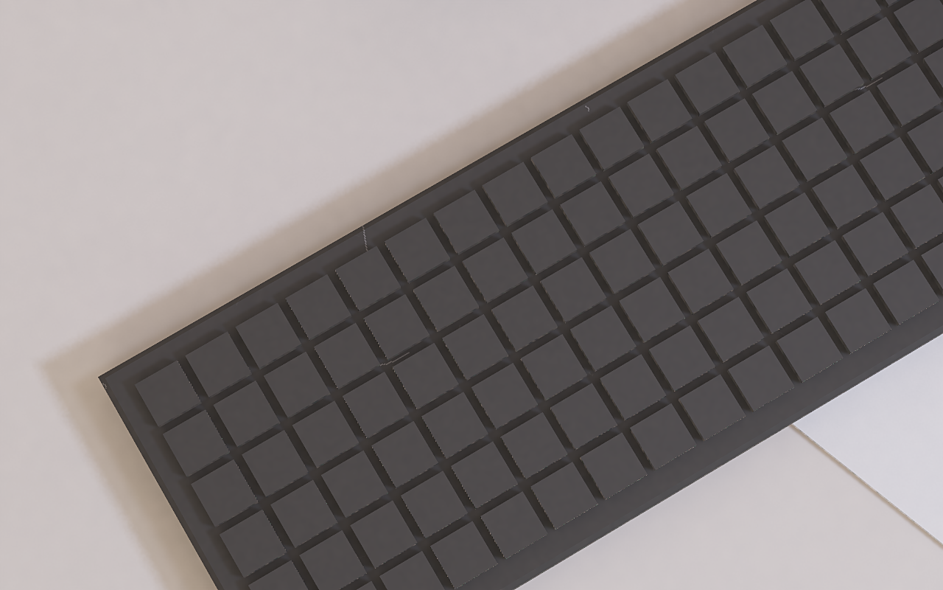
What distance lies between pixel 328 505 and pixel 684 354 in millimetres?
127

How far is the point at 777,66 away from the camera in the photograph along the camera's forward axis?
714mm

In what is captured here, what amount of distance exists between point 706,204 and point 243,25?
0.570ft

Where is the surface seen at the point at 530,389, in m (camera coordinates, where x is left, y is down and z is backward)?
(-0.020, 0.031, -0.695)

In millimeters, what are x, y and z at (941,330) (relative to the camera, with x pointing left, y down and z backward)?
(-157, 12, -701)

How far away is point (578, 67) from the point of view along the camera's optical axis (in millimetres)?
734

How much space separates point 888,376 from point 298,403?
19.9 centimetres

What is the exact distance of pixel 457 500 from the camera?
685 millimetres

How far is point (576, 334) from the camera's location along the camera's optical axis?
0.70 meters

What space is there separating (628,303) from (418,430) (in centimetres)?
8.2

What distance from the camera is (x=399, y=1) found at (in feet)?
2.42

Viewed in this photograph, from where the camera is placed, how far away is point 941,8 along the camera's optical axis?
719 millimetres

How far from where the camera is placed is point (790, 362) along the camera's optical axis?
69.5 centimetres

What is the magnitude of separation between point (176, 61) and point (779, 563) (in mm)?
269

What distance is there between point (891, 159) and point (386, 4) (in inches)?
7.19

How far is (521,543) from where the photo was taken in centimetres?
68.3

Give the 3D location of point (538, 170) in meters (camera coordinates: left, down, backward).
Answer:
(-0.023, -0.042, -0.707)

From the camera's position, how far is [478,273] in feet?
2.30
